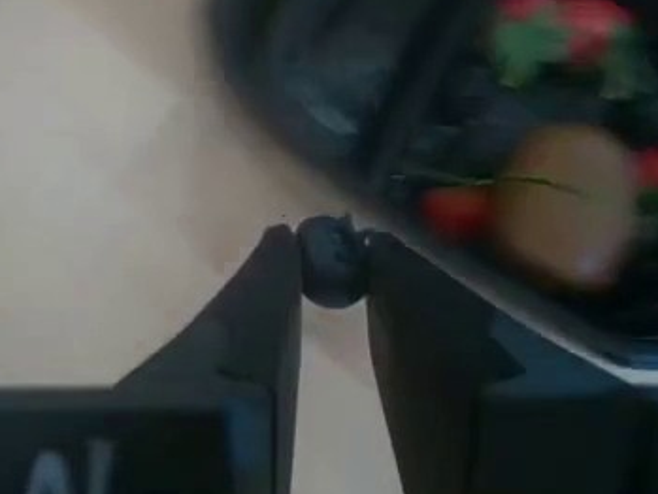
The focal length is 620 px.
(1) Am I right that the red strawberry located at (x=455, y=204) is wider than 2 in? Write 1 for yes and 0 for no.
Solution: 0
